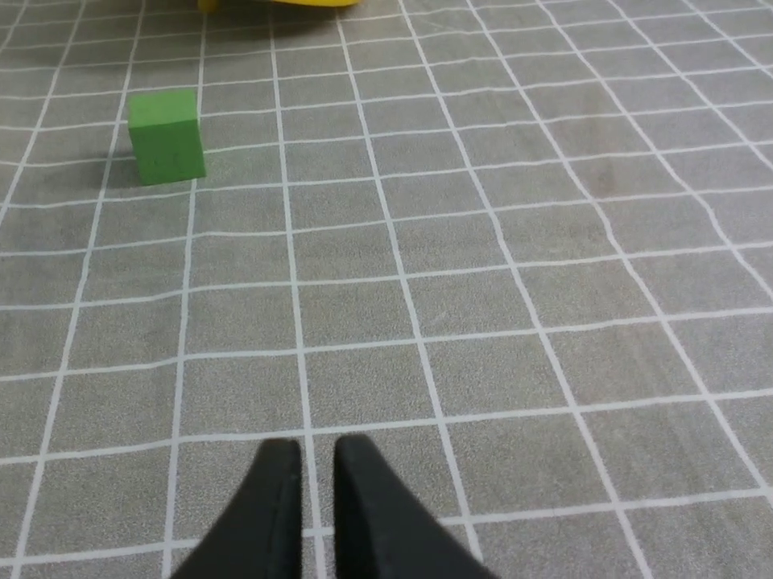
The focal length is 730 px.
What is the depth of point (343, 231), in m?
0.359
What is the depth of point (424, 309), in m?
0.315
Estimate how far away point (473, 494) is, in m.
0.248
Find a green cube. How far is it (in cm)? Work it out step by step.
Location: (163, 111)
Edge pixels: (159, 91), (171, 181)
Span in pixels = sqrt((171 - 159)^2 + (181 - 91)^2) = 91 px
Actual span: about 4.9 cm
Distance = focal length * actual span / span in pixels = 730 * 4.9 / 91 = 39.3 cm
